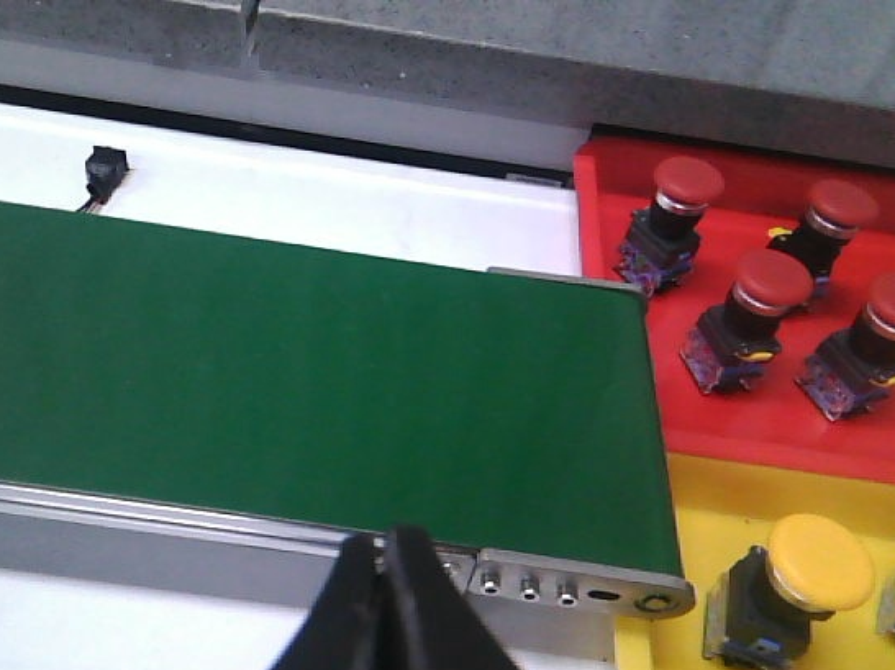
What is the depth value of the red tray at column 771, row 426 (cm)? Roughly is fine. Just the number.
43

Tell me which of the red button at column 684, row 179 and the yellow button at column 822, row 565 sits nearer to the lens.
yellow button

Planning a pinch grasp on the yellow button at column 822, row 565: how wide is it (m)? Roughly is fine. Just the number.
0.04

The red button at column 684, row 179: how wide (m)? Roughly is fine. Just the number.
0.04

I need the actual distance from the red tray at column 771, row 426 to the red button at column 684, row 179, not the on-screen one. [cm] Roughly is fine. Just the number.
14

